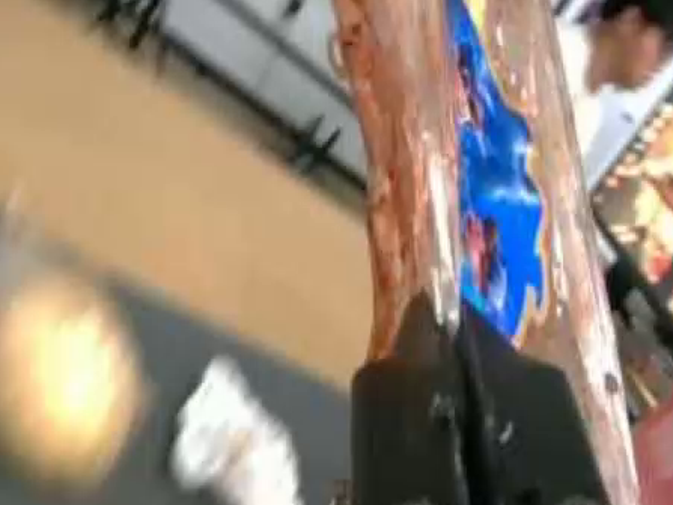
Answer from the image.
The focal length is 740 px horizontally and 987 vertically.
The surface at column 292, row 407 is at a depth of five hundred thirty-seven millimetres.
From where the picture was taken, the surface at column 449, row 133 is about one hundred forty-three millimetres away.
The surface at column 258, row 213 is at a depth of seven hundred thirty-five millimetres.
Out of the surface at column 89, row 127 and the surface at column 182, row 400, the one further from the camera is the surface at column 89, row 127.
Along the camera's viewing axis, the surface at column 167, row 302 is five hundred twenty-six millimetres out.
The distance between the lens and the surface at column 601, row 42 is two thousand one hundred twenty-six millimetres.
